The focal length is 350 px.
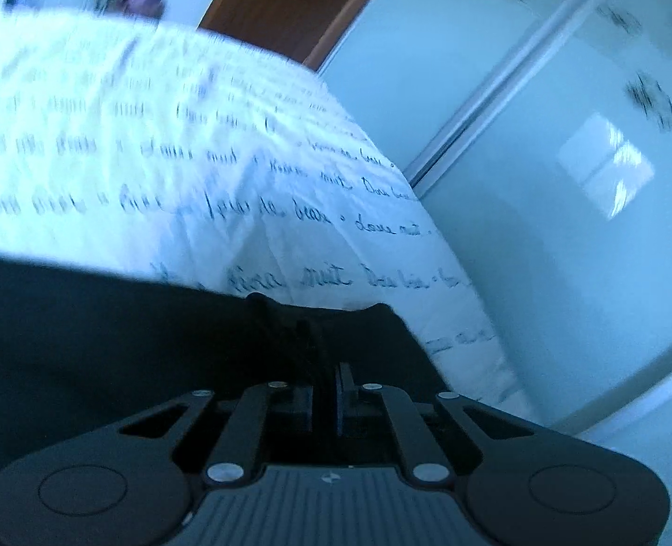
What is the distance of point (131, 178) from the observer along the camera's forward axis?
0.673 ft

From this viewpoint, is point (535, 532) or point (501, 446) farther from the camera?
point (501, 446)

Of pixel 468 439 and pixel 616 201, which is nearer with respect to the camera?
pixel 468 439

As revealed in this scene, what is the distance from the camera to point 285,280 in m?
0.228

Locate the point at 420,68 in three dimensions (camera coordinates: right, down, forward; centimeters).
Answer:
(26.0, -62.9, 92.3)

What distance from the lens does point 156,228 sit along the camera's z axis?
0.193 metres

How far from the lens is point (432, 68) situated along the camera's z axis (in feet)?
2.899

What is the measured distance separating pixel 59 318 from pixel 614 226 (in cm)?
77.2

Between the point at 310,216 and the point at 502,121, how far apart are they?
2.188 ft

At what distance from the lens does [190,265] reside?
0.629 feet

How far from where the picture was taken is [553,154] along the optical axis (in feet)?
2.008

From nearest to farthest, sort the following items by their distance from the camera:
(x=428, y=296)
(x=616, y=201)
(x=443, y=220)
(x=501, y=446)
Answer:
(x=501, y=446) → (x=428, y=296) → (x=616, y=201) → (x=443, y=220)

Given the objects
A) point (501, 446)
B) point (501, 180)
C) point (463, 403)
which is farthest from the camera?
point (501, 180)

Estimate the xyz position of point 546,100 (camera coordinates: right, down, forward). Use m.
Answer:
(0.475, -0.396, 0.617)

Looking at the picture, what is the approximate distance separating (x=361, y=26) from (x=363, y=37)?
0.254ft

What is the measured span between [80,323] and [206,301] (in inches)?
2.67

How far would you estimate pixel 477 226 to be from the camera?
0.753 metres

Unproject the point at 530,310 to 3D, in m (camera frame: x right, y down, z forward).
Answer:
(0.398, 0.071, 0.638)

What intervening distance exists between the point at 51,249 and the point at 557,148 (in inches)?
32.15

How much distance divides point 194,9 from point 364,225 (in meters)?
2.419

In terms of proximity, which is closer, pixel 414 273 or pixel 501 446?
pixel 501 446

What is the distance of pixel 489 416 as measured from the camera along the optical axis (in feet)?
0.258

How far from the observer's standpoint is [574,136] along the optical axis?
0.572 m
